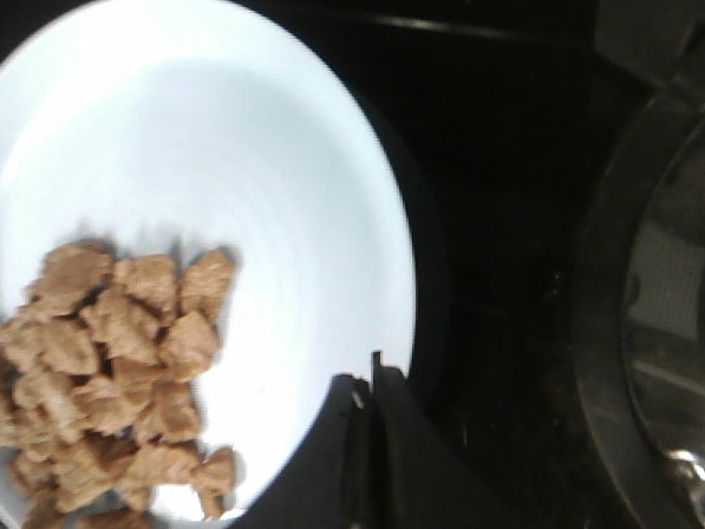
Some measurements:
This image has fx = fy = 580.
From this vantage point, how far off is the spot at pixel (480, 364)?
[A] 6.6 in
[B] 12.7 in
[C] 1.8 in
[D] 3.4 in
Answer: [A]
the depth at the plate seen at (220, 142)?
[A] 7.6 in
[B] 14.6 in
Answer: [A]
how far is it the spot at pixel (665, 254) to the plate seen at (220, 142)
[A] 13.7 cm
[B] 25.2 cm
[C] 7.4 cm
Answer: [A]
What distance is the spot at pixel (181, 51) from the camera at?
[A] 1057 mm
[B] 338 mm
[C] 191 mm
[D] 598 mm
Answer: [C]
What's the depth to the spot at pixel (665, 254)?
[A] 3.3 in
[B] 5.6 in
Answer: [B]
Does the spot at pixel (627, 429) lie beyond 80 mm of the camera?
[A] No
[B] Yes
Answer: [B]
